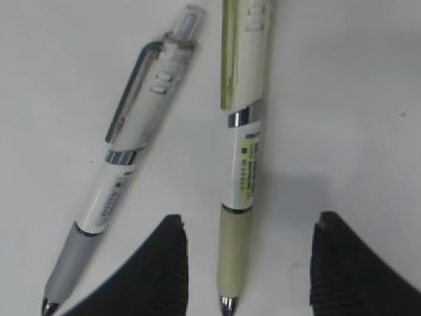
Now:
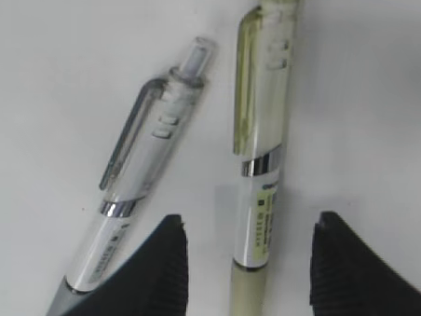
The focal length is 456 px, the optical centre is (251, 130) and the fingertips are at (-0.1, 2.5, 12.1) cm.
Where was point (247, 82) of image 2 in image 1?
[231, 44]
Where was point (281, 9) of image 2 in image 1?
out of view
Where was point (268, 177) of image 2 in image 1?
[251, 127]
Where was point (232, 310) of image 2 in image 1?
[221, 249]
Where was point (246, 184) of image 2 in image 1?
[231, 134]
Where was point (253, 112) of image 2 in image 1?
[237, 70]
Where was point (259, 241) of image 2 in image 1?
[243, 186]
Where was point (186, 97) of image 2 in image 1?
[179, 57]
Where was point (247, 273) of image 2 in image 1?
[234, 215]
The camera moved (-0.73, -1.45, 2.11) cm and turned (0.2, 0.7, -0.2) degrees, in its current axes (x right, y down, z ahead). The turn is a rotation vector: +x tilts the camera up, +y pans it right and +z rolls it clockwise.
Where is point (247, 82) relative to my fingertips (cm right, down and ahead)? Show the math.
Match in image 1: (231, 44)
Lens distortion: small
Corrected for the turn = (231, 44) rotated by (-0.2, -0.7, 0.2) degrees = (226, 46)
Shift in y = 46 - 82 = -36 px
Pixels from centre = 46 - 130 = -84 px
Depth = (focal length × move down - pixels from centre × move ahead) / shift = (456 × (-1.45) - (-84) × 2.11) / (-36) = (-661.2 - (-177.24)) / (-36) = -483.96 / (-36) = 13.4 cm
Right of the camera = (x - centre x) × depth / focal length = (247 - 251) × 13.4 / 456 = -0.1 cm
Down from the camera = (y - centre y) × depth / focal length = (82 - 130) × 13.4 / 456 = -1.4 cm
From the fingertips = (right, down, depth) - fingertips = (-0.1, -1.4, 13.4) - (-0.1, 2.5, 12.1) = (0.0, -3.9, 1.3) cm
Is that point where the fingertips would close? no
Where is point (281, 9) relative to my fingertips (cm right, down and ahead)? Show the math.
Match in image 1: out of view, so can't triangulate
Depth ≈ 12.1 cm
Right of the camera = (x - centre x) × depth / focal length = (281 - 251) × 12.1 / 456 = 0.8 cm
Down from the camera = (y - centre y) × depth / focal length = (9 - 130) × 12.1 / 456 = -3.2 cm
From the fingertips = (right, down, depth) - fingertips = (0.8, -3.2, 12.1) - (-0.1, 2.5, 12.1) = (0.9, -5.7, 0.0) cm
Is that point where the fingertips would close? no
